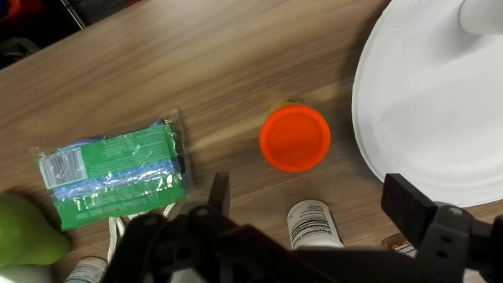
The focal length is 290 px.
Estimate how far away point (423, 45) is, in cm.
23.0
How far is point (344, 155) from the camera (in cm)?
27.1
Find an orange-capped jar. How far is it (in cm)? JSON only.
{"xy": [294, 137], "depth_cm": 18.9}
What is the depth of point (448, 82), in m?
0.24
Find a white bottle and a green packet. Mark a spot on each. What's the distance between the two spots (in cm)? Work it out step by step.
White bottle: at (314, 223), depth ≈ 25.5 cm
Green packet: at (117, 172), depth ≈ 24.2 cm
Difference across the image ≈ 17.4 cm
Depth difference = 25.5 − 24.2 = 1.3 cm
Straight-line distance = √(difference across the image² + depth difference²) = √(17.4² + 1.3²) = 17.4 cm
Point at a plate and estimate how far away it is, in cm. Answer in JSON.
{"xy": [424, 130], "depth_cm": 25.9}
